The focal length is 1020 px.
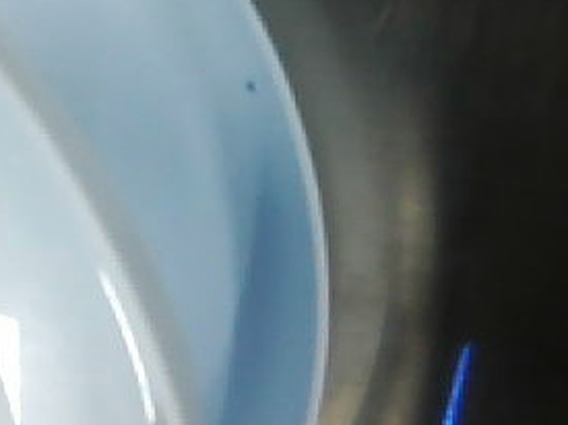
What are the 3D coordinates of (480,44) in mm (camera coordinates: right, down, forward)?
(31, -27, 171)

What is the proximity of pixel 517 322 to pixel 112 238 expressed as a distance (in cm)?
7.7

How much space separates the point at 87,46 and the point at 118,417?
86 millimetres

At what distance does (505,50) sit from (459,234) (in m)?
0.03

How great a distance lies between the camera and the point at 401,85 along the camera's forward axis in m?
0.17

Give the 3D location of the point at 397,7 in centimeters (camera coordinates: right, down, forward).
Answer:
(1.9, -3.4, 17.4)

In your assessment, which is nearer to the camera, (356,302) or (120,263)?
(120,263)

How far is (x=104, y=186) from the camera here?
0.628 ft

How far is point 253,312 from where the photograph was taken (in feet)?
0.61

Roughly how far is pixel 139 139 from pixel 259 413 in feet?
0.18

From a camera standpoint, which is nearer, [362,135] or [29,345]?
[29,345]

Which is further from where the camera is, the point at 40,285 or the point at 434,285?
the point at 434,285

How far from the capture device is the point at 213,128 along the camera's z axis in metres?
0.18

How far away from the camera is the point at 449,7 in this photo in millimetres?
172

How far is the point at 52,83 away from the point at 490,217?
0.275 ft

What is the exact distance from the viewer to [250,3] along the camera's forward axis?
7.07 inches

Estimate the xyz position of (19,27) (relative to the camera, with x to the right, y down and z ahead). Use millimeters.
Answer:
(-50, -35, 193)

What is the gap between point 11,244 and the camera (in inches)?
5.06

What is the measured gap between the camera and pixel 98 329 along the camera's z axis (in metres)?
0.13

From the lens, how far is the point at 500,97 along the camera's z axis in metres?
0.17

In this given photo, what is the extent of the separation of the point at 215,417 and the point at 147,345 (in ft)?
0.21
